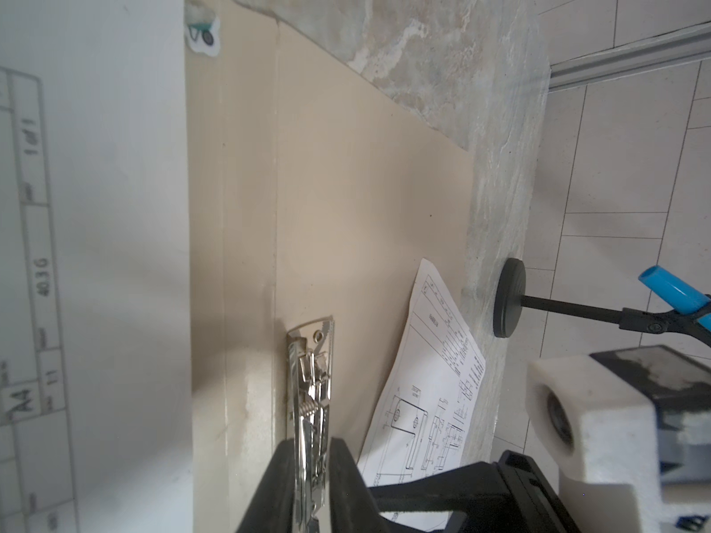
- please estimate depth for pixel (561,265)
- Around 60.9cm.
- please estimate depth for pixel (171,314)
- Around 8.4cm.
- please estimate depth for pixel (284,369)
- Around 12.4cm.
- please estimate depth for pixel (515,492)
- Around 13.8cm.
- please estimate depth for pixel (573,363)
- Around 14.0cm.
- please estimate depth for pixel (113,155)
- Around 7.0cm.
